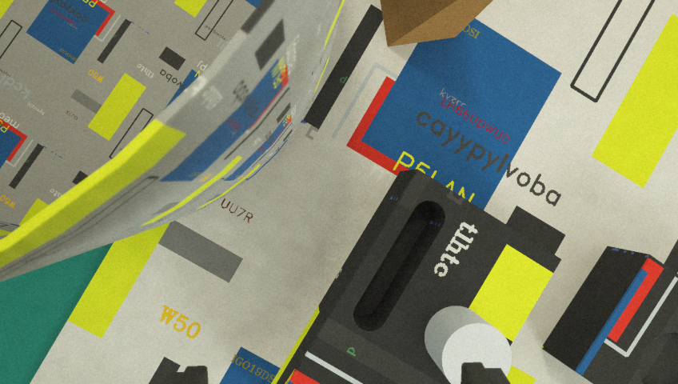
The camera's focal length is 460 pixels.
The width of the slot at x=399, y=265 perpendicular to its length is 1.3 centimeters.
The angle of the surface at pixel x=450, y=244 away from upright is 90°.
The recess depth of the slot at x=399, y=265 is 2.1 centimeters.
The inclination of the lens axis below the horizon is 86°.
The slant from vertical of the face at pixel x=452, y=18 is 0°.
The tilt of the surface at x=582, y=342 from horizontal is 90°.
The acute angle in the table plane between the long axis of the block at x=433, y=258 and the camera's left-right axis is 59°.
